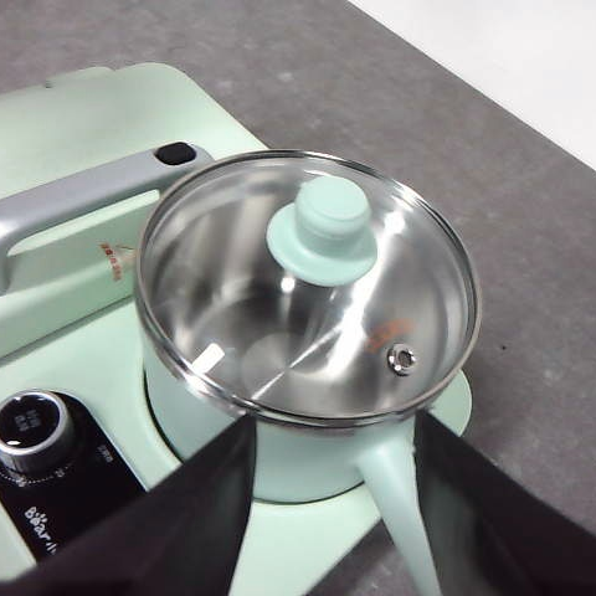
(1) How far to the left or right of where the gripper is pointing is the steamer at x=301, y=466?
Solution: Left 15 millimeters.
(2) Measured only along the gripper's pointing direction, how far away from the fingertips is the steamer at x=301, y=466?
Solution: 92 millimeters.
(3) What's the vertical misalignment between the gripper heading and the steamer at x=301, y=466, seen in the wrist cam?
Solution: Down 82 millimeters.
